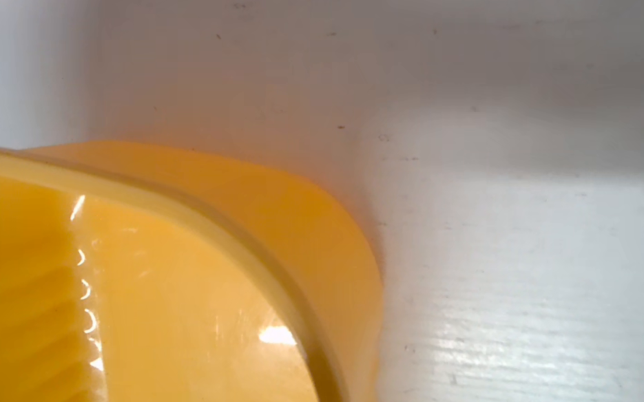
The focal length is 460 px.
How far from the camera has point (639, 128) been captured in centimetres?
11.6

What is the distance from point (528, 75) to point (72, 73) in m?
0.169

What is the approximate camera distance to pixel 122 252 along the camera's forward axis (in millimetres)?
201

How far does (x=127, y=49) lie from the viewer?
17.5 centimetres

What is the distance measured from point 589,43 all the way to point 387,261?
0.278 feet

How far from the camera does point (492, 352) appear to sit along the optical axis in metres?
0.151

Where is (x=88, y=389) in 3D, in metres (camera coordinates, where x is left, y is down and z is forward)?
(0.109, 0.083, 0.231)

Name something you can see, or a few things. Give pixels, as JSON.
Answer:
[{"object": "empty storage box", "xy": [122, 191]}]

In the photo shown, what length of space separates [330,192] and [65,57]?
0.391 feet

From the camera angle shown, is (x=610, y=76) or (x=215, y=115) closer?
(x=610, y=76)

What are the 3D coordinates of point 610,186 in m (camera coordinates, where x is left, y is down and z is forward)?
(-0.080, -0.004, 0.123)

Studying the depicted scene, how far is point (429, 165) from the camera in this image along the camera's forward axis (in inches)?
5.56

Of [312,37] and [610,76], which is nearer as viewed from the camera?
[610,76]

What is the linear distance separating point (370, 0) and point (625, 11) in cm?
6.7

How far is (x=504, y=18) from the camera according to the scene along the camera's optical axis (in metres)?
0.122

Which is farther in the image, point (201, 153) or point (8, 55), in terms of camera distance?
point (8, 55)

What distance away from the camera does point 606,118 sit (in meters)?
0.118

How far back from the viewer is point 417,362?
0.163 meters
